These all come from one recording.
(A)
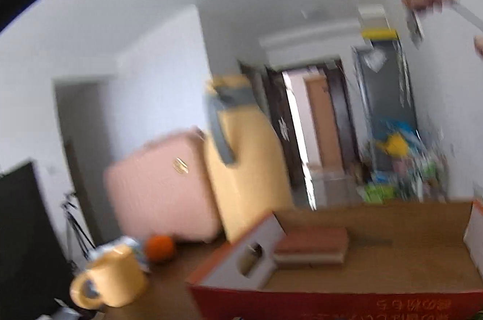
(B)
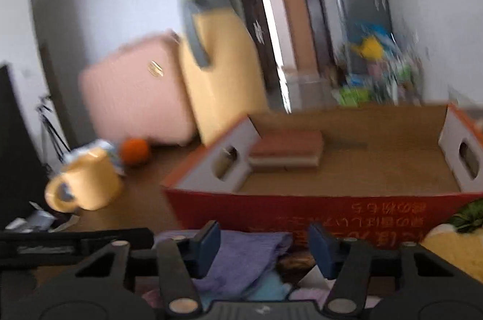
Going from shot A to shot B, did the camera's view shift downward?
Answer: yes
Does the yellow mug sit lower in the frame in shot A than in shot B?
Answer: yes
